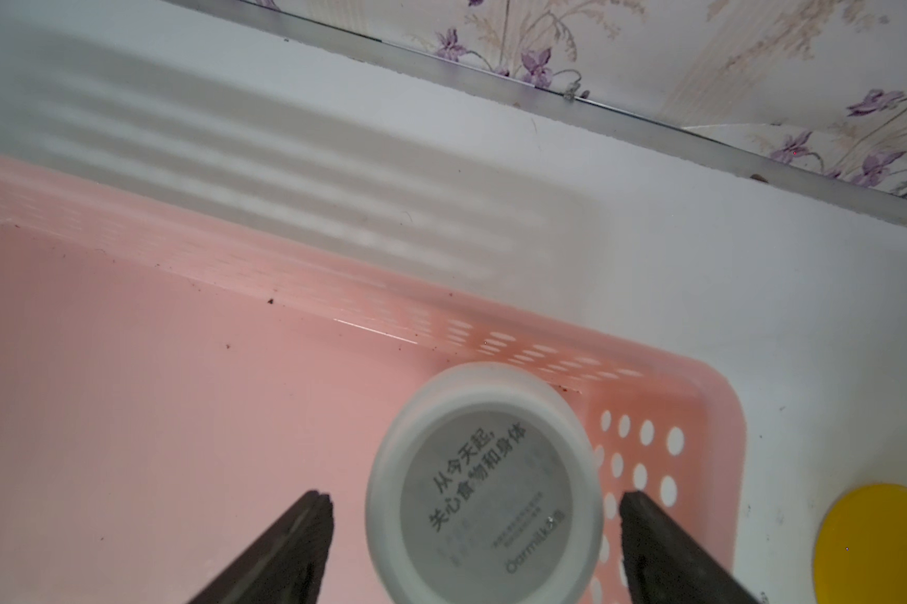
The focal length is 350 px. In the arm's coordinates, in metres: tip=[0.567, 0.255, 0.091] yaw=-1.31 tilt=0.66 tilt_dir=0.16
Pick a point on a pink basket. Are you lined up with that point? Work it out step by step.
Pink basket: at (658, 409)
Spot straight below the gripper: (456, 454)
Offset right in the image ≈ 0.069 m
Offset up in the image ≈ 0.025 m
Image right, in the arm's axes = (cos(yaw), sin(yaw)) = (cos(-1.31), sin(-1.31)) = (0.258, -0.966)
Image up, in the arm's axes = (-sin(yaw), cos(yaw)) = (0.966, 0.258)
Move = offset right · image right + offset up · image up = 0.069 · (0.258, -0.966) + 0.025 · (0.966, 0.258) = (0.042, -0.060) m
New position = tip + move = (0.567, 0.255) + (0.042, -0.060) = (0.609, 0.195) m
Distance to move = √(0.042² + (-0.060)²) = 0.073 m
Lined up (within 0.02 m)? 0.073 ≥ 0.02, so no
